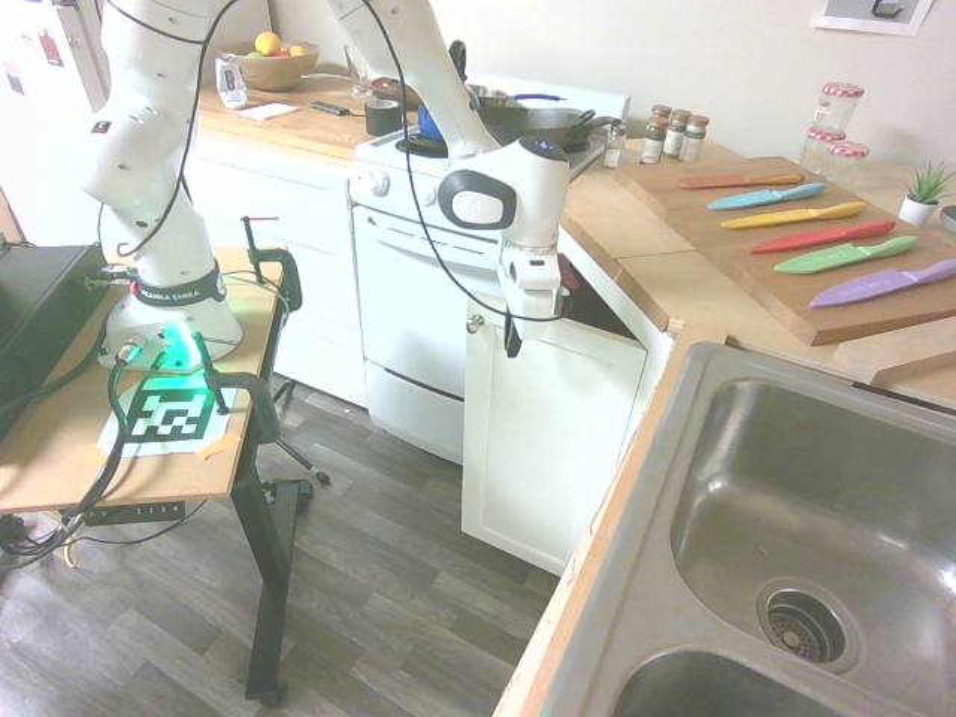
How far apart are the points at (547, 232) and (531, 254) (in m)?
0.038
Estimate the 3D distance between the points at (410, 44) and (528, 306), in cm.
35.7
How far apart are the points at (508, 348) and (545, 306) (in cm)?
16.0
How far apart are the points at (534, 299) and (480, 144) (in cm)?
24.1
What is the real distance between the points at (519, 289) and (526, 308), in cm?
3.0
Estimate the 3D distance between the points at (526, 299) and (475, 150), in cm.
22.2
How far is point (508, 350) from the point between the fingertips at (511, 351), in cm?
2.0
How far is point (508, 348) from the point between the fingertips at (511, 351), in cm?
2.3
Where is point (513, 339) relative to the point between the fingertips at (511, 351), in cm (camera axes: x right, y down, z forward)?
0.0, -1.9, -3.6
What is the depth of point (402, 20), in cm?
66.0
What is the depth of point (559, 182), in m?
0.775
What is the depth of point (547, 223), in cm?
80.7
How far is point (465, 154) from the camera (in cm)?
81.5
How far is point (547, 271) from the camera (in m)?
0.816
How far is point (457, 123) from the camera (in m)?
0.840
